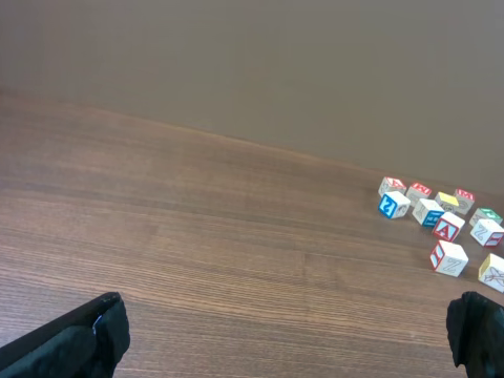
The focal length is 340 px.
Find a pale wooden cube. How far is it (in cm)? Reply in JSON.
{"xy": [497, 274], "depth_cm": 41.6}
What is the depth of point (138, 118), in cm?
59.4
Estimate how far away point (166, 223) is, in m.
0.38
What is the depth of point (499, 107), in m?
0.61
